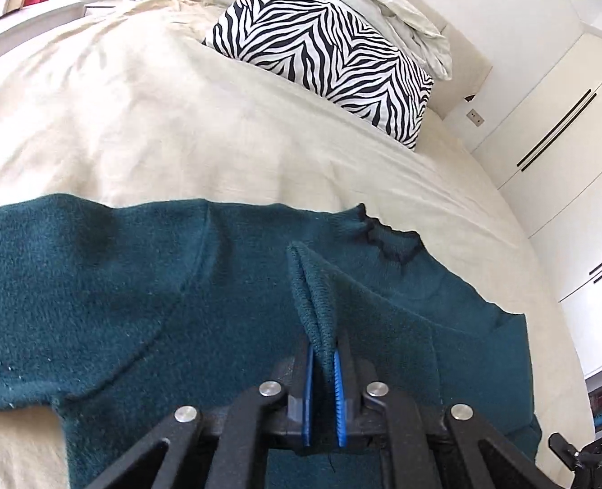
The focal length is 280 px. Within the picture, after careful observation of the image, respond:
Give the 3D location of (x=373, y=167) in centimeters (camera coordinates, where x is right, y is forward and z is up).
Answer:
(11.4, 42.0, 12.4)

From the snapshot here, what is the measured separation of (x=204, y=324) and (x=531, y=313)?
64.9cm

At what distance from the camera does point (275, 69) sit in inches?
21.13

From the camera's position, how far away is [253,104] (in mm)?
363

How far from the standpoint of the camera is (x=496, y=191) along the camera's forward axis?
987mm

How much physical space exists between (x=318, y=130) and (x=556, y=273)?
5.716ft

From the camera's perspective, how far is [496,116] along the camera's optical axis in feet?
5.536

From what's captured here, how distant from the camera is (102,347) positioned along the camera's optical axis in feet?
0.366

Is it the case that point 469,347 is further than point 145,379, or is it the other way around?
point 469,347

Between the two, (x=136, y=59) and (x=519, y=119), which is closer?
(x=136, y=59)

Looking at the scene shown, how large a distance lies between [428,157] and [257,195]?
1.999ft

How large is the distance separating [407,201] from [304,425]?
398mm

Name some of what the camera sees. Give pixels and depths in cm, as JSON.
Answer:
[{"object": "dark teal knitted sweater", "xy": [148, 310], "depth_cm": 13.8}, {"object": "cream cover", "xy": [163, 132], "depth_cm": 23.9}, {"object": "zebra-striped pillow", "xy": [321, 59], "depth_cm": 52.5}]

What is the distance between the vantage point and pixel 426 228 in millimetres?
385

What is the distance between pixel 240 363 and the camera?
0.484ft

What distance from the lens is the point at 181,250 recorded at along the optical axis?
172 mm

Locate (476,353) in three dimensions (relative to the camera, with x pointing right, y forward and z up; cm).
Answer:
(17.5, 22.2, -10.8)

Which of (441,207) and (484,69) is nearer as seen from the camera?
(441,207)
